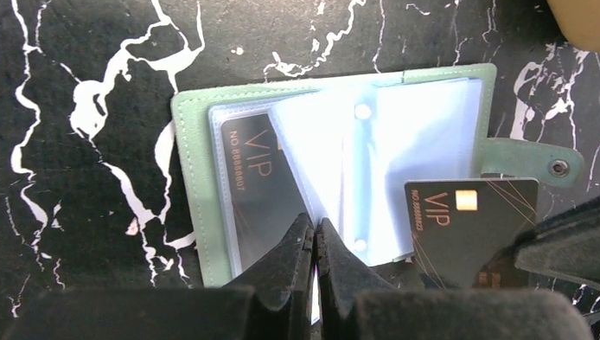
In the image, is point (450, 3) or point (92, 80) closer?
point (92, 80)

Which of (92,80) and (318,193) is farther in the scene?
(318,193)

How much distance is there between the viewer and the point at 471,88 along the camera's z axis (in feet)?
0.61

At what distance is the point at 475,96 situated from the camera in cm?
18.7

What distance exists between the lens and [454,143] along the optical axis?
191 millimetres

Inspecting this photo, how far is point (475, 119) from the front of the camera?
0.628ft

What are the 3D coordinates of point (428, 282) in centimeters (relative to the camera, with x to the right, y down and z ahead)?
(6.8, 6.0, 19.3)

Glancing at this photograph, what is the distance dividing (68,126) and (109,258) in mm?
55

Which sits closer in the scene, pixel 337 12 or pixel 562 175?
pixel 337 12

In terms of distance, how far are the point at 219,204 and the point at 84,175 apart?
0.05 metres

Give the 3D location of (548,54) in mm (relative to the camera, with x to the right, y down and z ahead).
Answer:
(142, -66, 205)

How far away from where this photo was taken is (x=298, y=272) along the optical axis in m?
0.09

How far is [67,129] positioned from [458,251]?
6.81 inches

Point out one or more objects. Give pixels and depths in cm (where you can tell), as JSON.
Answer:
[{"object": "card holder", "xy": [189, 140], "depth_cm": 14.9}, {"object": "stowed card", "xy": [254, 183], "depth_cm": 16.0}, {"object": "clear sleeves", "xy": [410, 140]}, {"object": "held card", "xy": [470, 222], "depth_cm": 16.7}, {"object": "desk", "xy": [73, 71], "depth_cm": 13.1}]

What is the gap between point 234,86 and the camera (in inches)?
5.91

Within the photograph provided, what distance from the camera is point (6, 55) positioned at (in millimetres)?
123

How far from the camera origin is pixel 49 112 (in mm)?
132

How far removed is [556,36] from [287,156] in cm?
17.0
